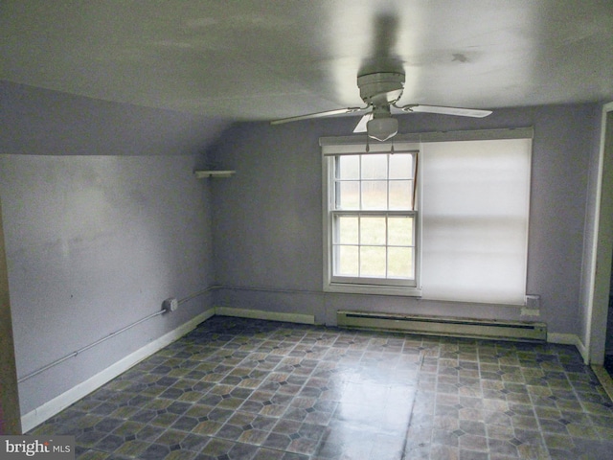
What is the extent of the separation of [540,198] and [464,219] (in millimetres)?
717

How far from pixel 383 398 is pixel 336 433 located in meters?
0.60

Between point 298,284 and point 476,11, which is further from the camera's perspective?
point 298,284

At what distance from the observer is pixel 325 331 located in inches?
193

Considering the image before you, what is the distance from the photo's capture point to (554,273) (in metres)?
4.32

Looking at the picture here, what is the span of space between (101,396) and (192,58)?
2747 mm

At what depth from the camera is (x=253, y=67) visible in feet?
7.63

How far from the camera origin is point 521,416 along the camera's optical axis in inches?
123

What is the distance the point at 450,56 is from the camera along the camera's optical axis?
2.18 meters

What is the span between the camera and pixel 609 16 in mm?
1624

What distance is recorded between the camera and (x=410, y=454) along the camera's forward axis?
274 centimetres

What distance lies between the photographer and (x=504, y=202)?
4344 millimetres

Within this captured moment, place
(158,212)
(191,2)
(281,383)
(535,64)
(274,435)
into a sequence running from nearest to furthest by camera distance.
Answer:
(191,2) → (535,64) → (274,435) → (281,383) → (158,212)

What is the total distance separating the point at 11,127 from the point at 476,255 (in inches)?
157

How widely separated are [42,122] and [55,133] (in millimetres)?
184

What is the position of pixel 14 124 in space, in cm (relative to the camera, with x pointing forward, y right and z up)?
(269, -175, 63)

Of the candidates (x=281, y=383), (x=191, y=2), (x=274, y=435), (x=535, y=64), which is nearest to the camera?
(x=191, y=2)

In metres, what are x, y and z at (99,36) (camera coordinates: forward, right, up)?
(1.75, -0.81, 0.75)

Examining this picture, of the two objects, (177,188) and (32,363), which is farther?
(177,188)

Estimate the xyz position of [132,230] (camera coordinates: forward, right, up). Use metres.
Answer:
(4.07, -1.57, 0.00)

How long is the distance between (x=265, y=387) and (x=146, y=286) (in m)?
1.53

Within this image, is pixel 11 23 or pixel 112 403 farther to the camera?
pixel 112 403

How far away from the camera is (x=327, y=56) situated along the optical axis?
2.12 metres
